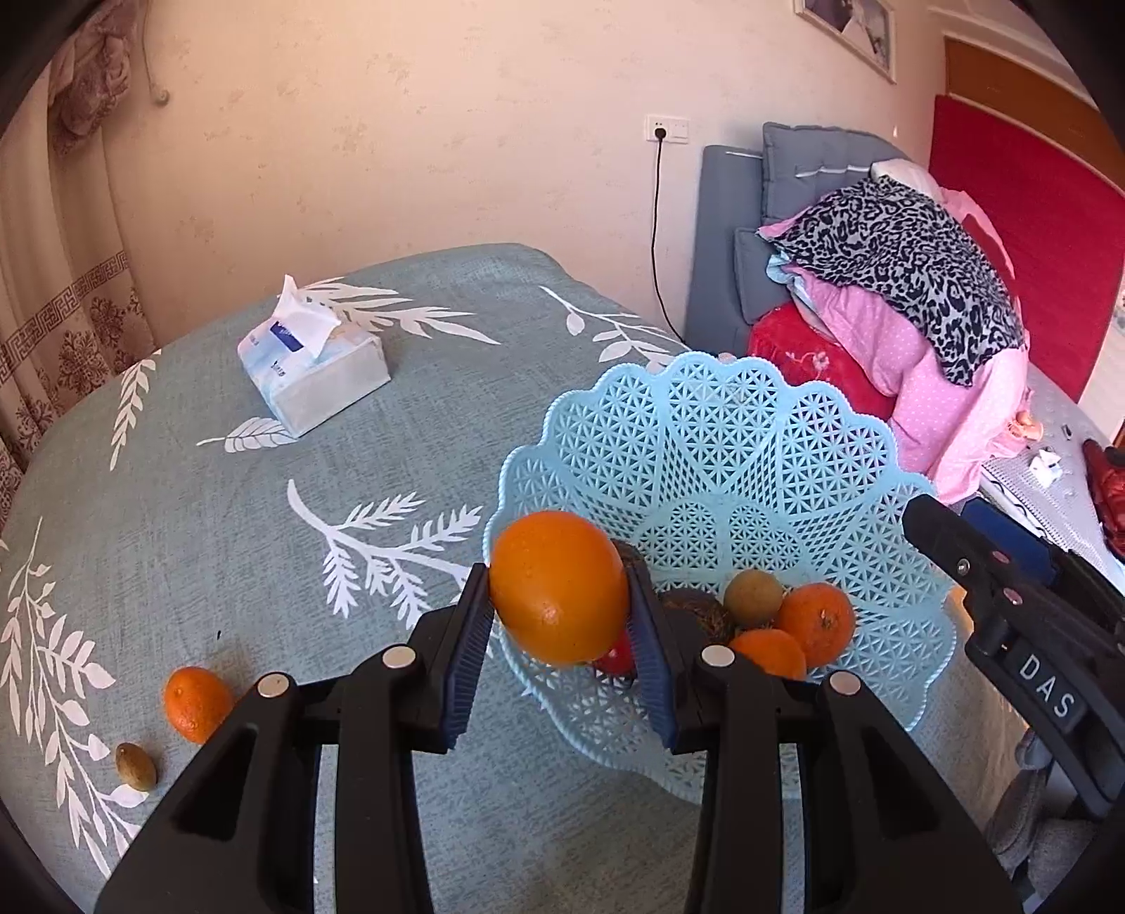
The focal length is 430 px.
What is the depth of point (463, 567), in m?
0.21
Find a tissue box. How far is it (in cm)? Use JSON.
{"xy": [306, 388], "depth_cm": 25.9}
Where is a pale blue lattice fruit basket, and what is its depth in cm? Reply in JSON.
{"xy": [724, 471], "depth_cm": 23.5}
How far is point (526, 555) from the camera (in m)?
0.11
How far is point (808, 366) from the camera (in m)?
1.12
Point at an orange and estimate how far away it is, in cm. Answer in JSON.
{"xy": [556, 576], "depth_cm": 10.3}
